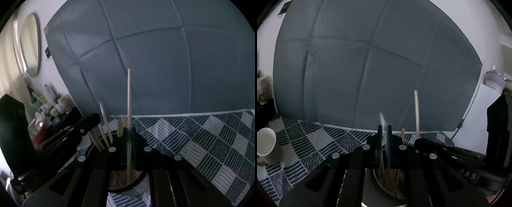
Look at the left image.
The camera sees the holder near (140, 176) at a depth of 9.5cm.
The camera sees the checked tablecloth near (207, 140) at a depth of 22.2cm.
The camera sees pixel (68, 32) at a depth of 26.2cm.
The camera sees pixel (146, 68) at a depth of 27.9cm.
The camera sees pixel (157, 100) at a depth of 34.2cm.
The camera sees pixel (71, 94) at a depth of 50.3cm.
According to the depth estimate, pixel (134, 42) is 23.9cm from the camera.
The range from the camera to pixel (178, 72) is 25.1cm.
